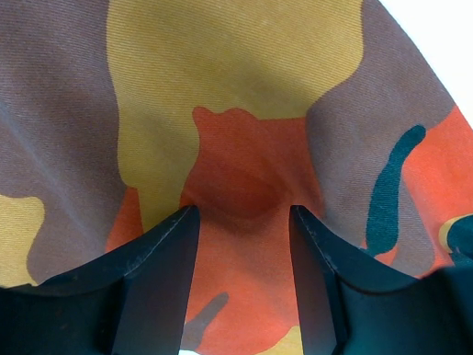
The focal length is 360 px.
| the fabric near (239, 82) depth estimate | 13 centimetres |
